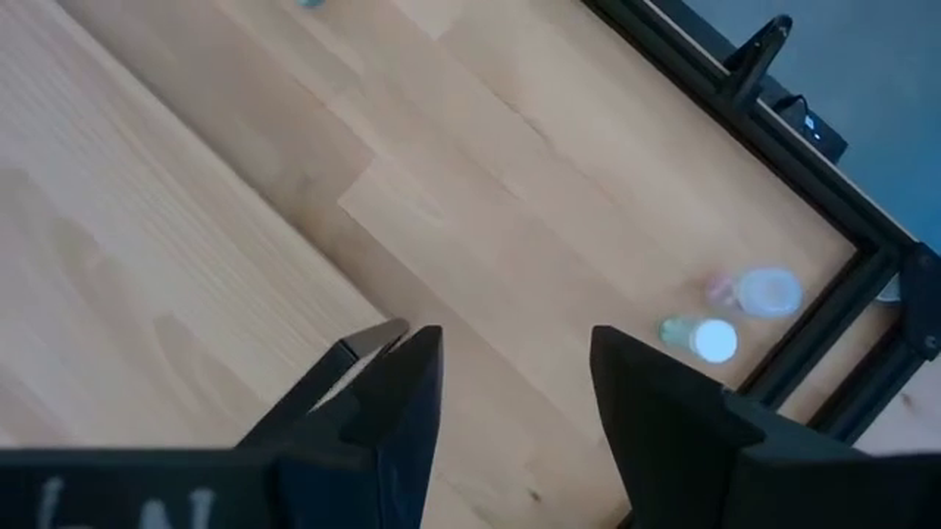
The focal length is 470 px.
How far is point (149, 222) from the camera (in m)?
0.304
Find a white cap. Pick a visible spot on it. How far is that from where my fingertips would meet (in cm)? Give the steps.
Where the fingertips would meet: at (516, 342), depth ≈ 10.9 cm
White cap: at (713, 338), depth ≈ 29.0 cm
Ahead = object depth − fingertip depth = 29.0 − 10.9 = 18.1 cm
Right of the fingertips ≈ 13.9 cm
Down from the fingertips ≈ 2.9 cm
Distance = √(ahead² + right² + down²) = √(18.1² + 13.9² + 2.9²) = 23.0 cm
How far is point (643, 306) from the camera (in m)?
0.353
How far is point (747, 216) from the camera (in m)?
0.357
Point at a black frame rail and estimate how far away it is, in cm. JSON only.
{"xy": [721, 85], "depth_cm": 34.1}
